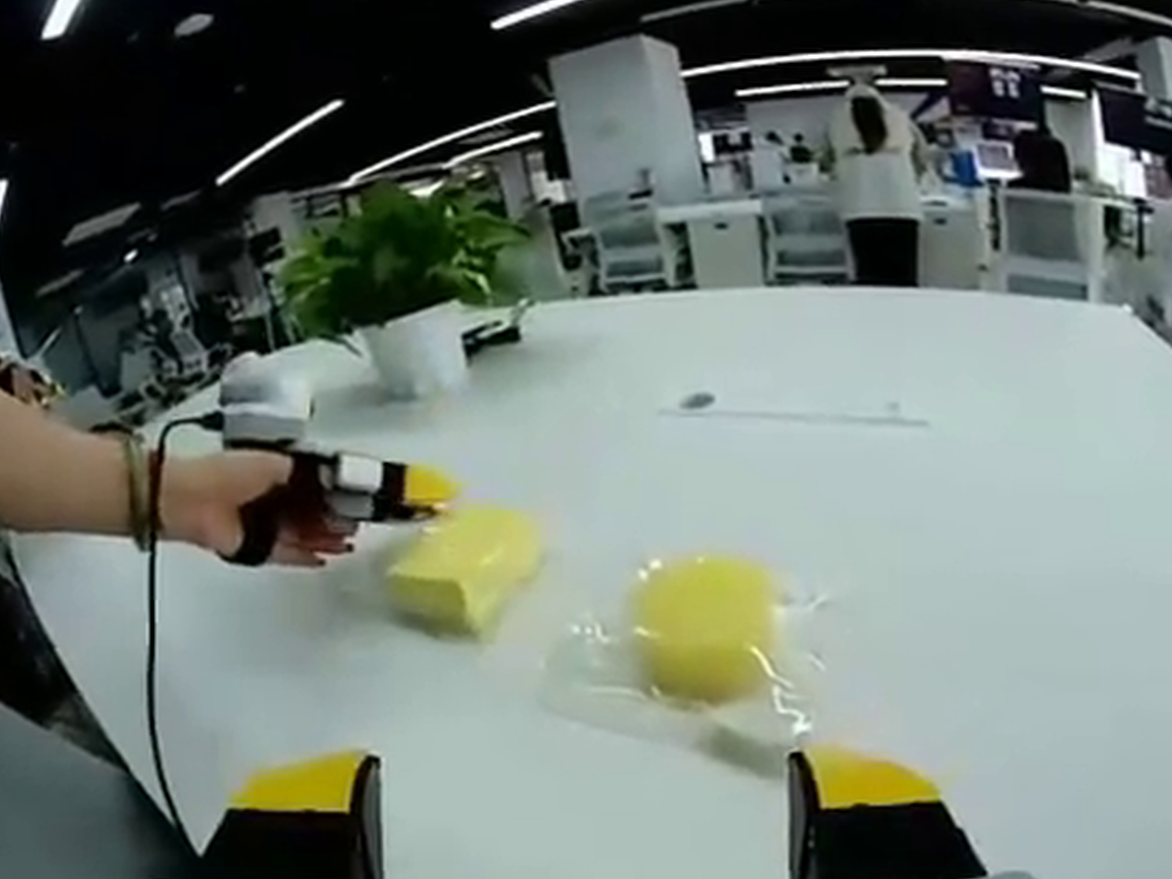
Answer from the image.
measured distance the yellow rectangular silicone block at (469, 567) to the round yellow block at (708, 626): 0.161 m.
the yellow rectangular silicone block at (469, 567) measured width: 0.100 m.
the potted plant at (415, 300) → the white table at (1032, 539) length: 0.782 m.
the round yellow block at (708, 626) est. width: 0.074 m.
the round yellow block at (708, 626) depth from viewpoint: 0.288 m.
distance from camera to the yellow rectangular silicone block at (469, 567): 0.373 m.
